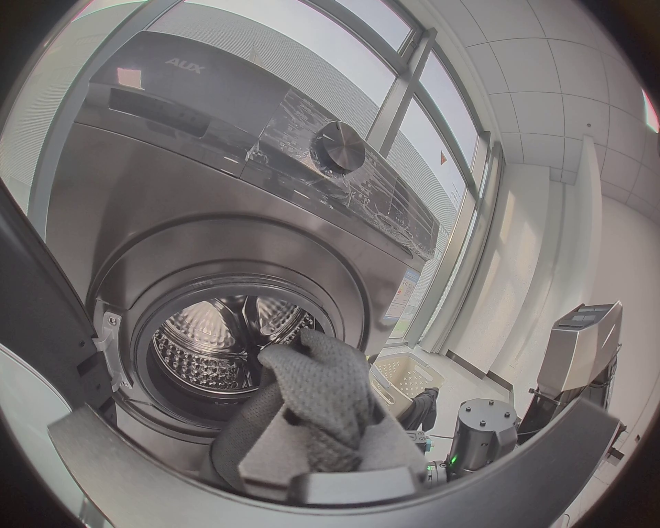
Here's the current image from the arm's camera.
Which of the two, the drum at (214, 337) or the point at (349, 216), is further from the camera?
Answer:
Probably the drum at (214, 337).
Need to know how much deeper the point at (458, 132) is than the point at (204, 168). [m]
Answer:
1.110 m behind.
Estimate depth: the point at (416, 329). [m]
Answer:
1.785 m.
How distant is the point at (362, 300) from the point at (248, 285)? [m]
Answer:
I get 0.182 m.
How far away does the point at (248, 285) sit from the point where this was shot? [m]
Answer:
Depth: 0.187 m.
From the viewpoint of this shot, is the point at (256, 263) under 0.41 m away?
Answer:
yes
Find the distance between the point at (362, 300) and the camera. [m]
Answer:
Approximately 0.291 m.
